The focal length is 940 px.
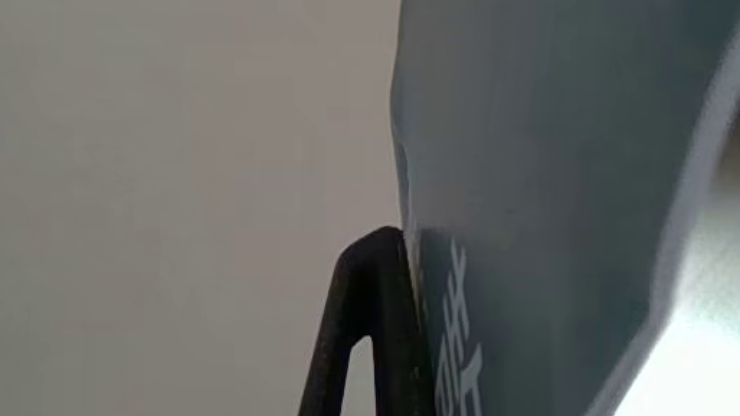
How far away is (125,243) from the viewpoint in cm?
34.8

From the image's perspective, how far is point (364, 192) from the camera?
16.01 inches

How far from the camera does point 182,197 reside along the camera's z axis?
35.3 centimetres

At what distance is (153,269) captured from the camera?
36.2 cm

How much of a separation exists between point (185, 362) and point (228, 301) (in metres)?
0.03

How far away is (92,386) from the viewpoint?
0.37 m

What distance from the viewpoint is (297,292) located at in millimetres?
415

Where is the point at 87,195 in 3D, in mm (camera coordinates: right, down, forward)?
(-100, -4, 327)

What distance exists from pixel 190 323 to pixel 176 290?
0.02 metres

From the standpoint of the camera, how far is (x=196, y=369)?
0.40 metres

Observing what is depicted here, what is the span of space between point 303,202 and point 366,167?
3.2 centimetres

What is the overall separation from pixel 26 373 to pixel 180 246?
7.7 centimetres

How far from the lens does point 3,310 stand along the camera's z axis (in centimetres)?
33.1

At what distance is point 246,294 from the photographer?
39.7cm

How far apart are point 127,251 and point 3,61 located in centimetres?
9.0

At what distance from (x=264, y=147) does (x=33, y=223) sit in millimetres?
91

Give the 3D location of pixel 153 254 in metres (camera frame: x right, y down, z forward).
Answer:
(-0.084, 0.018, 0.358)

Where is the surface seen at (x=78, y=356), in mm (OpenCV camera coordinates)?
(-116, 59, 361)
